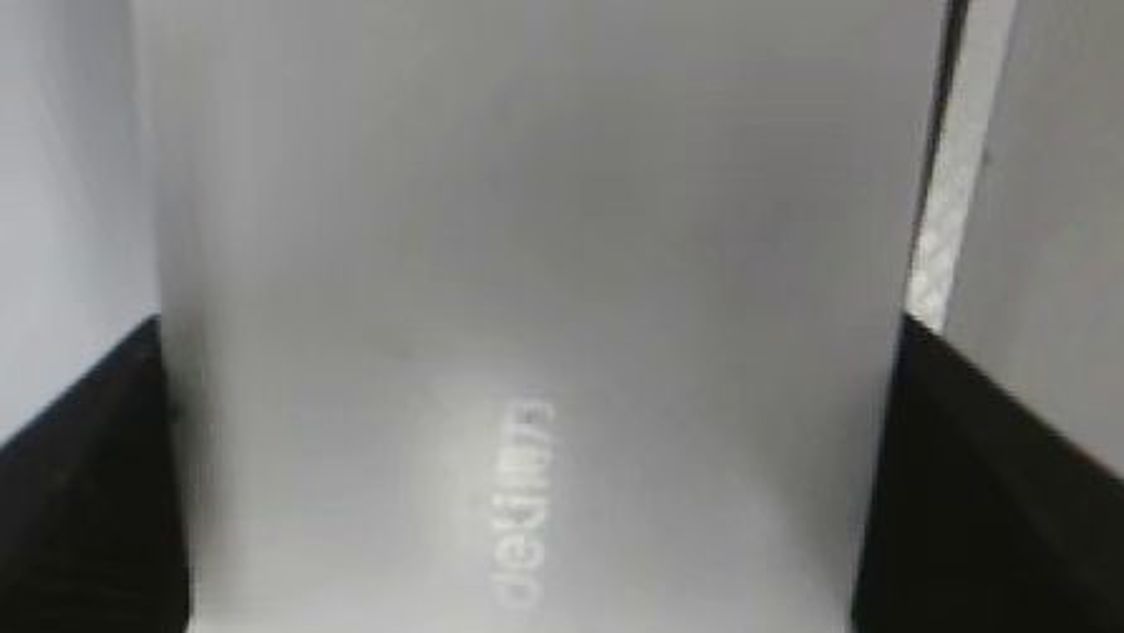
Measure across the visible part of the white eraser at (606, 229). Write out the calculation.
Actual size ≈ 6.0 cm
Opposite edges: (160, 229), (911, 229)
Size in pixels = 911 - 160 = 751 px
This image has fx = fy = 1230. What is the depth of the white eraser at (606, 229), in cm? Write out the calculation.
Distance = focal length · actual size / size in pixels = 1230 · 6.0 / 751 = 9.8 cm
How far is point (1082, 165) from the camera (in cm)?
13.7
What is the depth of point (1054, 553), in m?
0.078
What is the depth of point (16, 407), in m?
0.153
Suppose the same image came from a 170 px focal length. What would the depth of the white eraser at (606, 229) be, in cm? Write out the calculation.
Distance = focal length · actual size / size in pixels = 170 · 6.0 / 751 = 1.4 cm
